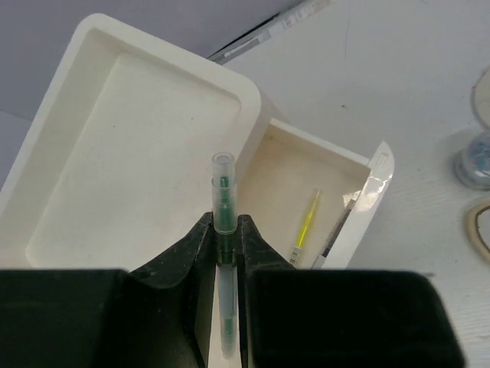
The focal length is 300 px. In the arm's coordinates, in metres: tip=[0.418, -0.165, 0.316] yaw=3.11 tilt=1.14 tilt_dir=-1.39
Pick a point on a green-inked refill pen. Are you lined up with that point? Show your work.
Green-inked refill pen: pixel (225, 216)
Spot straight below the gripper: (296, 234)
Gap right in the picture ≈ 0.011 m (measured in the arm's xy plane; from this camera angle, the point appears left of the landing spot)
Gap up in the picture ≈ -0.002 m
Picture right, in the arm's axes = (cos(yaw), sin(yaw)) = (cos(3.11), sin(3.11)) = (-1.000, 0.032)
Picture up, in the arm's axes = (-sin(yaw), cos(yaw)) = (-0.032, -1.000)
Move = gap right × picture right + gap up × picture up = 0.011 × (-1.000, 0.032) + (-0.002) × (-0.032, -1.000) = (-0.011, 0.002) m
New position = tip + move = (0.418, -0.165) + (-0.011, 0.002) = (0.407, -0.163) m
Length of the move = √((-0.011)² + 0.002²) = 0.011 m
Lined up (within 0.02 m)? 0.011 < 0.02, so yes
